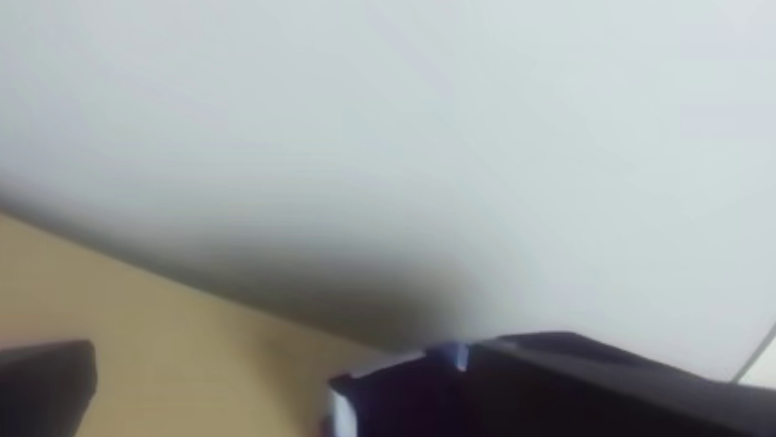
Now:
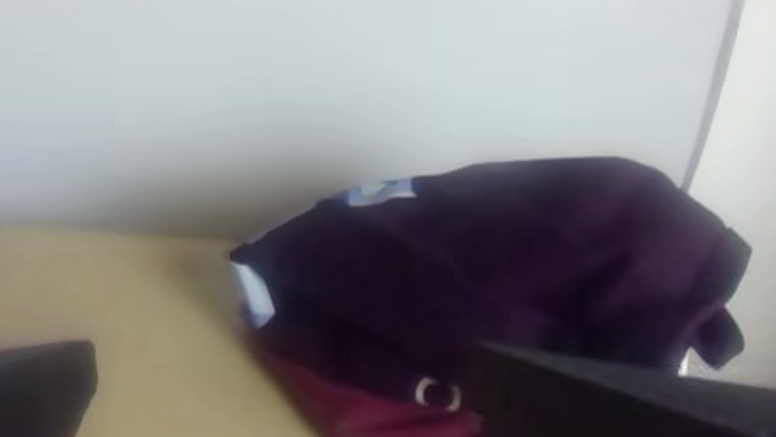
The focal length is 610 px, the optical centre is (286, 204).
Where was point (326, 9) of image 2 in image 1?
[474, 124]
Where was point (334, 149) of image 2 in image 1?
[440, 256]
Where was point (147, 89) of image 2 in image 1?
[274, 151]
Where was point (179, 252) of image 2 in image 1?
[268, 332]
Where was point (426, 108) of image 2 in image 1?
[539, 241]
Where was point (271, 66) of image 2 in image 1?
[404, 164]
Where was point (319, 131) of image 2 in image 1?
[430, 236]
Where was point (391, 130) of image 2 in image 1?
[499, 252]
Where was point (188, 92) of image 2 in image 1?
[314, 166]
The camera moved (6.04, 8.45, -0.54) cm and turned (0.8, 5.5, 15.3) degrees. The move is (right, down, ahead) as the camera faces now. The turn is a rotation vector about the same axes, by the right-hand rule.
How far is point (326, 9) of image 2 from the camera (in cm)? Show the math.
Same point in image 1: (474, 124)
Lens distortion: too large to triangulate
Depth by eye ≈ 56.8 cm
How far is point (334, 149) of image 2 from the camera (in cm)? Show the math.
Same point in image 1: (440, 256)
Lens distortion: small
Without the rotation = (440, 256) rotated by (-0.8, -5.5, -15.3) degrees = (389, 229)
Disparity in y = 229 − 149 = 80 px
Pixels from centre = 229 − 204 = 25 px
Depth = (focal length × move down − pixels from centre × move ahead) / disparity = (610 × 8.45 − 25 × (-0.54)) / 80 = (5154.5 − (-13.5)) / 80 = 5168 / 80 = 64.6 cm
